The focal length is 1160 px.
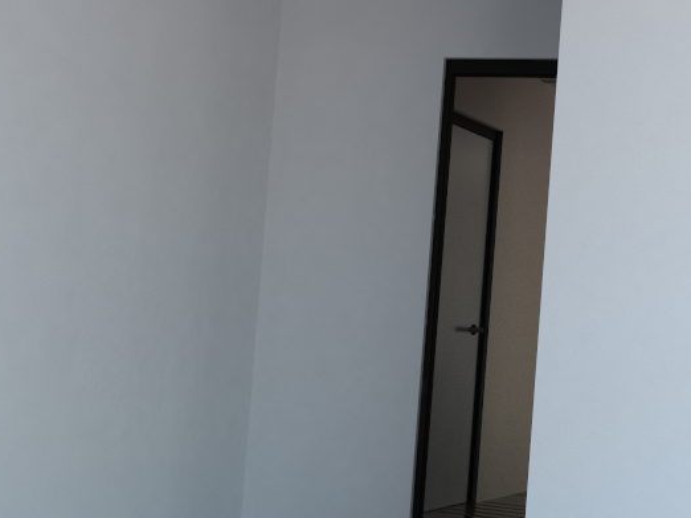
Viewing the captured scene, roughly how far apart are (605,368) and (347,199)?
7.08 ft

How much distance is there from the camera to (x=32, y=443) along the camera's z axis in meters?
3.76

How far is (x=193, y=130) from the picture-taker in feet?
15.0

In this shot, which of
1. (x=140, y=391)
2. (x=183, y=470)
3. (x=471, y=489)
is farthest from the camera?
(x=471, y=489)

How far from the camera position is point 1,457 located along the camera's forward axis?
3.63 meters

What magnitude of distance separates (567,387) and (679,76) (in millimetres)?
884

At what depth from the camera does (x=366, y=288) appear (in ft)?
16.3

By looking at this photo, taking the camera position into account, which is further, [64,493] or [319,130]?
[319,130]

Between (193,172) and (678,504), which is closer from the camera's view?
(678,504)

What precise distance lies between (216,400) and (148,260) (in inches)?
31.2

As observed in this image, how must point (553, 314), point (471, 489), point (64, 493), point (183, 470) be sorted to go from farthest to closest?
point (471, 489) → point (183, 470) → point (64, 493) → point (553, 314)

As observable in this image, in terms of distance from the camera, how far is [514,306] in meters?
6.77

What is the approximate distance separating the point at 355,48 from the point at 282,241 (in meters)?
0.89

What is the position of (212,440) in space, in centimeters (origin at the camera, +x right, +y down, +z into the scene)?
(-54, 74, 483)

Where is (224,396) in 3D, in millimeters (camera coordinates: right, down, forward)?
(-497, 573, 4903)

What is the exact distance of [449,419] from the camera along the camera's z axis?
6205mm

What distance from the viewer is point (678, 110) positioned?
119 inches

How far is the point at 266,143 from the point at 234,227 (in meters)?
0.45

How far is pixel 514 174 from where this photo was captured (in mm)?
6692

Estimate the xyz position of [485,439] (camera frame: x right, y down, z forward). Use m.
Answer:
(0.79, 1.01, 6.50)

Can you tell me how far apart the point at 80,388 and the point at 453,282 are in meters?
2.66

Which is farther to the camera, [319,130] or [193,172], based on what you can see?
[319,130]

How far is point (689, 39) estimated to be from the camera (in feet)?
9.90
